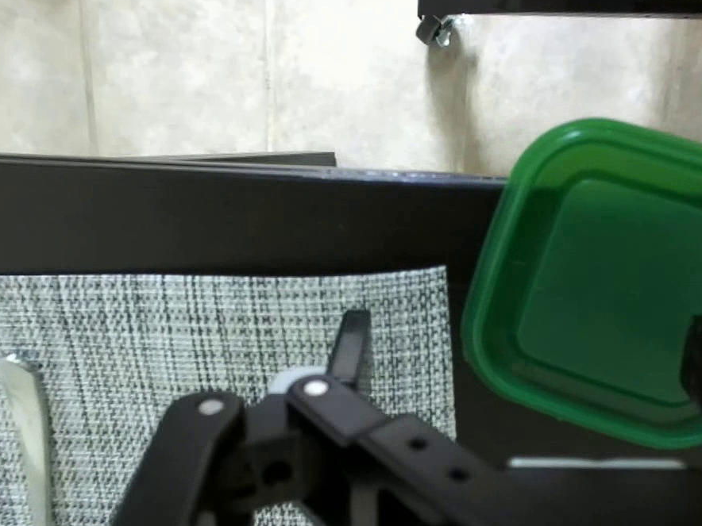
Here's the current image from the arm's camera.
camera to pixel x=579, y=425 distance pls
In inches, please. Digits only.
6.8
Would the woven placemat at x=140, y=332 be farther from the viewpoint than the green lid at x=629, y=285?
yes
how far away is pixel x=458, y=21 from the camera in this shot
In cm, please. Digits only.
84.0
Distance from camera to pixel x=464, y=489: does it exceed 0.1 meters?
no
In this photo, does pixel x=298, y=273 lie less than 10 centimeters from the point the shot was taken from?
no
